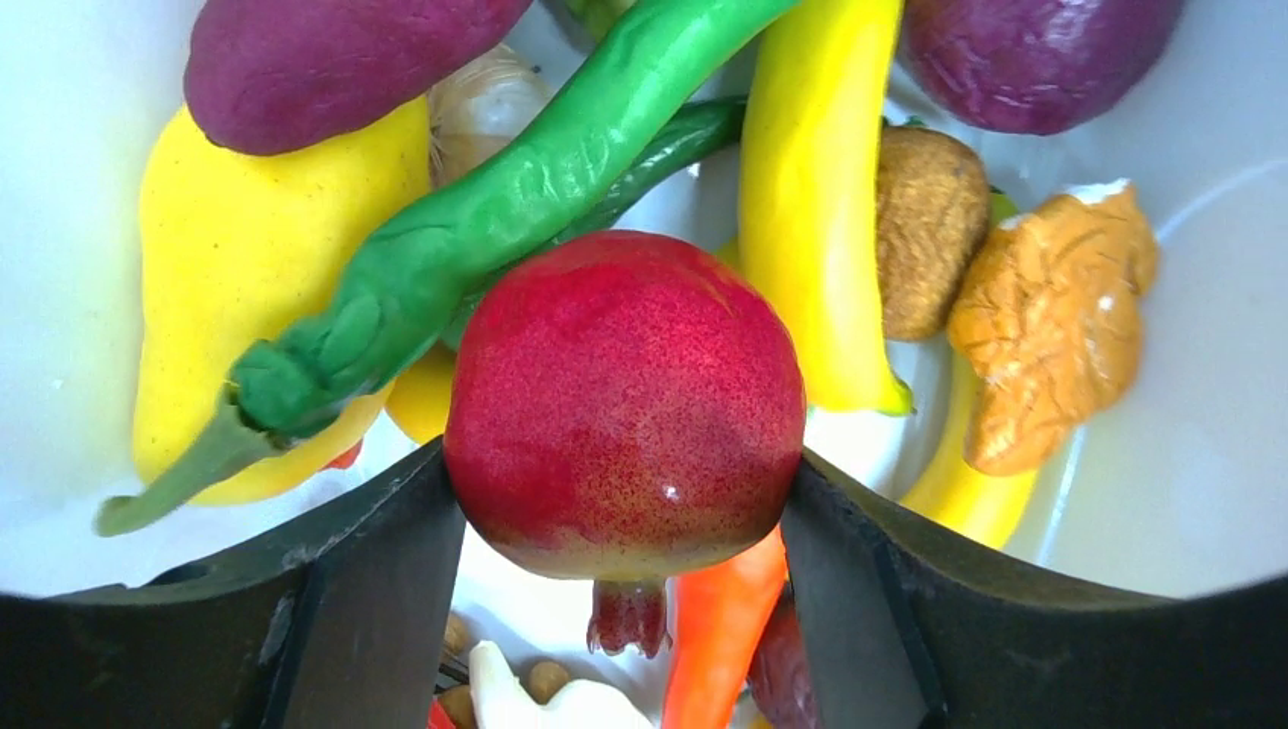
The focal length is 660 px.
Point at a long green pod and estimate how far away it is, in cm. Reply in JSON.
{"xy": [480, 220], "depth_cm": 13.3}
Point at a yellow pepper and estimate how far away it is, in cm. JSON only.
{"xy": [811, 128], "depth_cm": 16.6}
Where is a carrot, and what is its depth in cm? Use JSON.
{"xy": [726, 593], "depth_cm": 22.9}
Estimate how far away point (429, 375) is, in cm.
20.4
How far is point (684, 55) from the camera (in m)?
0.14
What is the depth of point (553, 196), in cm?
13.6
